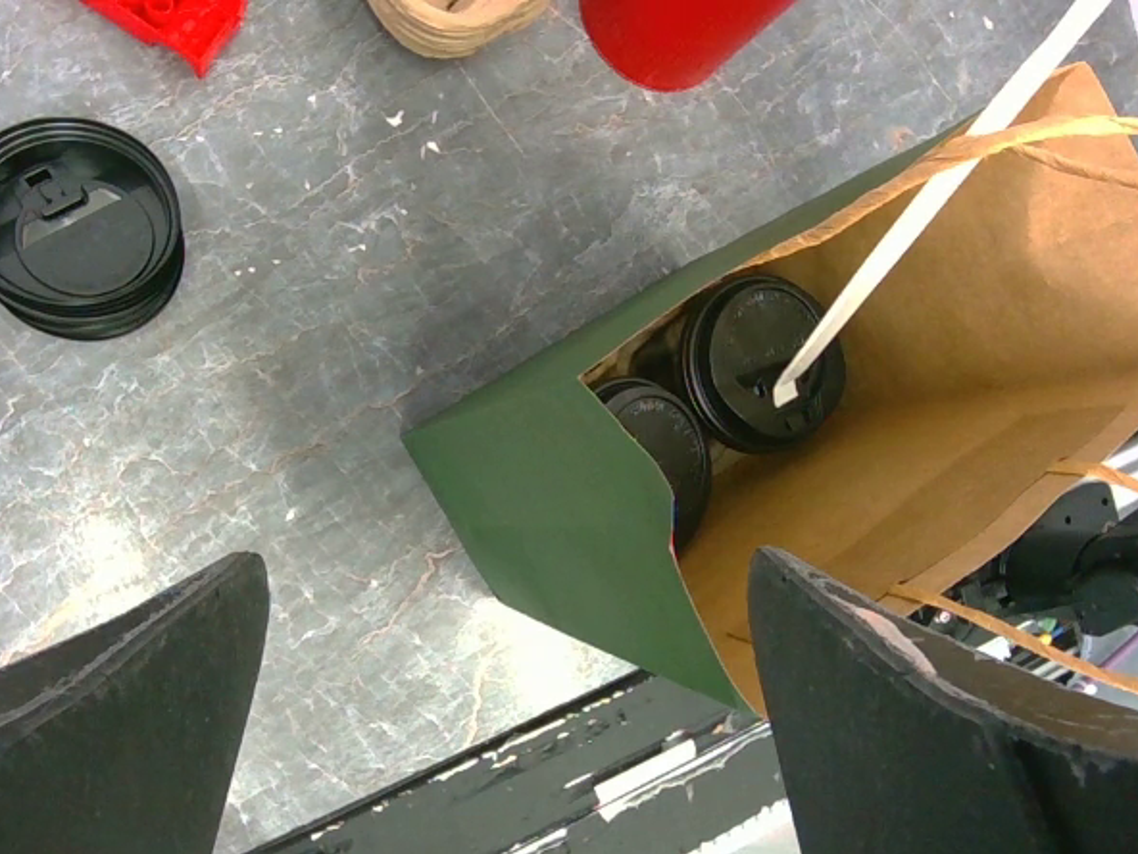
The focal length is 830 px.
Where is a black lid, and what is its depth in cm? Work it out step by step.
Position in the image: (68, 226)
Endpoints: (22, 124), (126, 332)
Size in the image = √((126 − 22)² + (332 − 124)²) = 233 px
Real size ≈ 10.1 cm
Distance from the camera = focal length × real size / size in the image = 830 × 10.1 / 233 = 36.0 cm
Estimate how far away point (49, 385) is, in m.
0.411
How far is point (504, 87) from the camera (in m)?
0.486
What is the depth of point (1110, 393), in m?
0.294
